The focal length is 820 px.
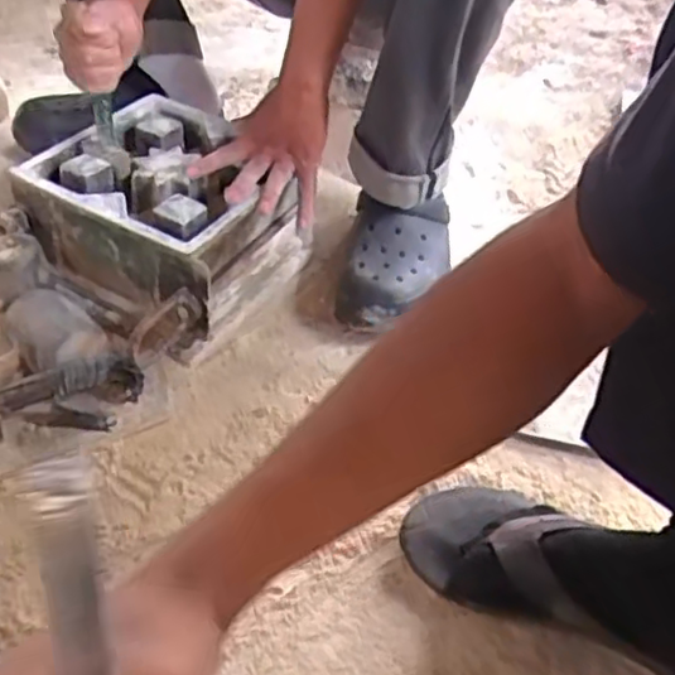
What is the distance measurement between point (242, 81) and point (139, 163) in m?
0.545

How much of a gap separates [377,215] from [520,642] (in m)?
0.452

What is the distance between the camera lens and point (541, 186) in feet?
3.841

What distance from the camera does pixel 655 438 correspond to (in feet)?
1.916

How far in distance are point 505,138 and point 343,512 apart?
97.8 cm

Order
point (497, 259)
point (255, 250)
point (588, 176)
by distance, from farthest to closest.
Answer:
point (255, 250), point (497, 259), point (588, 176)

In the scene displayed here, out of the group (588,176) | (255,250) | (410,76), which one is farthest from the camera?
(255,250)

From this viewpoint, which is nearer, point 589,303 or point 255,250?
point 589,303

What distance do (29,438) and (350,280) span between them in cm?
37.8

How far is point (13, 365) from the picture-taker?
0.719 m

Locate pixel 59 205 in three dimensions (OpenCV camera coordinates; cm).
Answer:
(-26.8, -12.8, 77.1)

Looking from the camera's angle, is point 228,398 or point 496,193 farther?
point 496,193

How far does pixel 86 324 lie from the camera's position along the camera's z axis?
715mm

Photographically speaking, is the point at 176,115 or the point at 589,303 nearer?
the point at 589,303

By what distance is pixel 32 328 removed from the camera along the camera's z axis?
0.716 metres

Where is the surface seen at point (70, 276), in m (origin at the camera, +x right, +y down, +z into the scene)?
(-0.278, -0.063, 0.836)

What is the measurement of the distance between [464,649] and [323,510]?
30.5 centimetres

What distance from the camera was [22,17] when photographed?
136.5 cm

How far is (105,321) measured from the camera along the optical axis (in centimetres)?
80.9

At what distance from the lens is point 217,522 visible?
0.350 metres

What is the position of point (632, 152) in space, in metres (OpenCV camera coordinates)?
(0.124, -0.078, 0.344)

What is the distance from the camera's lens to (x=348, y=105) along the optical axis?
1.044 m

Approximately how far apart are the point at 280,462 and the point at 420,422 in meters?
0.070
